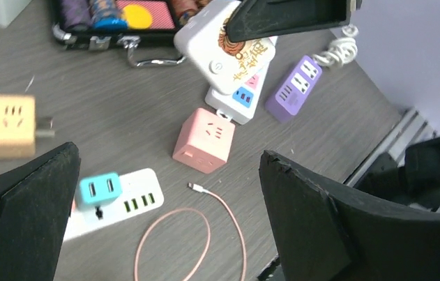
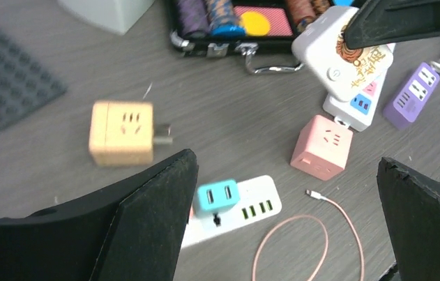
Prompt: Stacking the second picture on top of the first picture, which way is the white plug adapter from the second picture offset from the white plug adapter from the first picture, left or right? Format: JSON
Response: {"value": "right"}

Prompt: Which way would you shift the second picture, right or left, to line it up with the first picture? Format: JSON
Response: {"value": "left"}

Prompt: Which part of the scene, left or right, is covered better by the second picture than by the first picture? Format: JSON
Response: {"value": "left"}

